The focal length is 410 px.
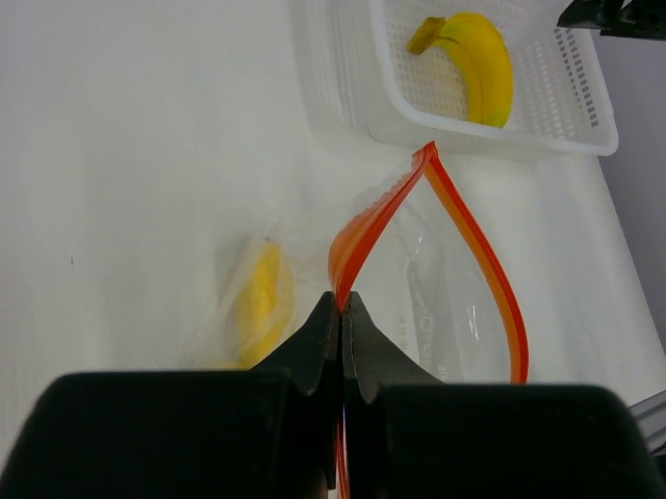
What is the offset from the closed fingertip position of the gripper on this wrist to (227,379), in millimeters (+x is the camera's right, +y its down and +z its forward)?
(-10, -8, -115)

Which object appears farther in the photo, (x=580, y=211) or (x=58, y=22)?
(x=580, y=211)

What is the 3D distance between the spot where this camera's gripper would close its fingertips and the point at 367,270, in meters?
0.28

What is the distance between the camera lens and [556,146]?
1.483 feet

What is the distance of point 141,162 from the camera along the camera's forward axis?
359 millimetres

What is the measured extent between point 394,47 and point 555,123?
0.825 feet

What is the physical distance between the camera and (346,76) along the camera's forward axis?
0.48 meters

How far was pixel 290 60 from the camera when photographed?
0.46 m

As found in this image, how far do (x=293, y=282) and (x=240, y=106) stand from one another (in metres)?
0.19

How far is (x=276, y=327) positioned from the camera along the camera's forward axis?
355mm

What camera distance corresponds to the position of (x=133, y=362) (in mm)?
317

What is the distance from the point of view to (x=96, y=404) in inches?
1.28

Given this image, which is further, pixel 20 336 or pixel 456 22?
pixel 456 22

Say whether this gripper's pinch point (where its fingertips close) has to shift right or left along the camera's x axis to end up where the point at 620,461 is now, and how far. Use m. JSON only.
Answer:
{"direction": "right", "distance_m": 0.020}

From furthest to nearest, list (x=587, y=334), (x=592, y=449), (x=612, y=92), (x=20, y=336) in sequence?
(x=612, y=92)
(x=587, y=334)
(x=20, y=336)
(x=592, y=449)

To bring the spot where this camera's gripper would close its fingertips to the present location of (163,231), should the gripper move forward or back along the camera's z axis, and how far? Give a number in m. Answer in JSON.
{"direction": "forward", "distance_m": 0.203}

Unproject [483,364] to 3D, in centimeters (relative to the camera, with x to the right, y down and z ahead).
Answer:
(17.0, 13.4, 47.6)

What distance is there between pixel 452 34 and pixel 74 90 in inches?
16.76

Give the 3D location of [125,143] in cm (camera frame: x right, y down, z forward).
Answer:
(-18.9, -9.4, 35.7)

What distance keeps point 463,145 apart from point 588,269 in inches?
10.88

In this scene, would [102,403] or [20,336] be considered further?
[20,336]

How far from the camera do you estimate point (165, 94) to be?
1.263 ft

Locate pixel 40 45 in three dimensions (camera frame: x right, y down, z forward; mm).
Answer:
(-259, -178, 349)

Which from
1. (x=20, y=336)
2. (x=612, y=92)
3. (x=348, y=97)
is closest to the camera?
(x=20, y=336)

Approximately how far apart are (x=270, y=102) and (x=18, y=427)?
13.84 inches

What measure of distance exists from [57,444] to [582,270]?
0.66m

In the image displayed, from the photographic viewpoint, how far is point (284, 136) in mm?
427
